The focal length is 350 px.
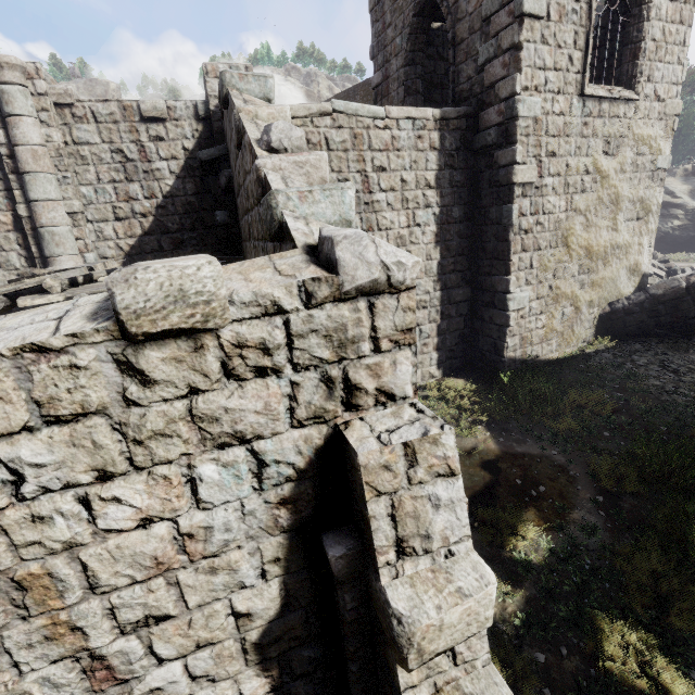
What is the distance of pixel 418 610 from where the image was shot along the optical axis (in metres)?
2.33

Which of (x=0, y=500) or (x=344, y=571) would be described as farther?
(x=344, y=571)

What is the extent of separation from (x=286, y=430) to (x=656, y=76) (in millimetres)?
12720

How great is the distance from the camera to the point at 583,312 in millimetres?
9922

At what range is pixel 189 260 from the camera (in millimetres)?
2254

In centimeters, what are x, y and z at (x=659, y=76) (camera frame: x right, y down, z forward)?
(794, -689, 884)

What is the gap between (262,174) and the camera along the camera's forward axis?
13.0 ft

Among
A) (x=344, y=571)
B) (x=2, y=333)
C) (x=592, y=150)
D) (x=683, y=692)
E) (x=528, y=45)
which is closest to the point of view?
(x=2, y=333)

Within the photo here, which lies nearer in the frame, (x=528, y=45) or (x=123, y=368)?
(x=123, y=368)

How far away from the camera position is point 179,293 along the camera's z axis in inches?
84.8

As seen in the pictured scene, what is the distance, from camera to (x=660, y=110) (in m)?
9.17

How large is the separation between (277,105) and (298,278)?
14.1 ft

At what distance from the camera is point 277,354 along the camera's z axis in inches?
100

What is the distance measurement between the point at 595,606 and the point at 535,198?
25.8 feet

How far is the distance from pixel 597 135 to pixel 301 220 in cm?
914

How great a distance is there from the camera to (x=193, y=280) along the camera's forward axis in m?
2.16

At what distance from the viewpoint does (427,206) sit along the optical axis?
8461 millimetres

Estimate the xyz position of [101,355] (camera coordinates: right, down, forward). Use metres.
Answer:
(-1.55, 0.05, 2.19)

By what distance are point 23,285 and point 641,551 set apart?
1060cm

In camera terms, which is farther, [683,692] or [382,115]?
[382,115]

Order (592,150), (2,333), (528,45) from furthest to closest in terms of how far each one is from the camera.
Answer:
1. (592,150)
2. (528,45)
3. (2,333)

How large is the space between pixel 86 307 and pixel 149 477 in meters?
1.26

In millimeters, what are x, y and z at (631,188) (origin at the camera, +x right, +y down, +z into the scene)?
(7731, -4331, 9461)
